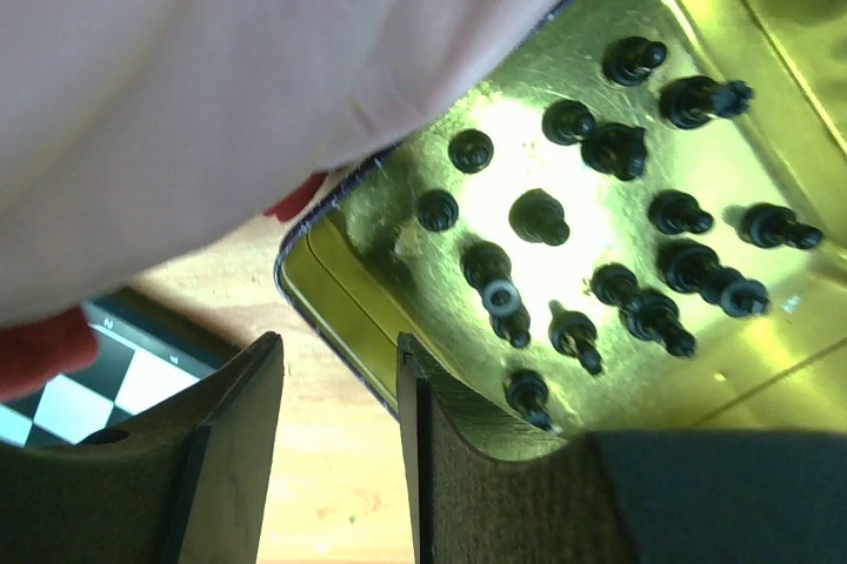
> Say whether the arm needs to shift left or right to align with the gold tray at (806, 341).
Right
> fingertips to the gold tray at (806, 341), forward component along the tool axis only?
0.028 m
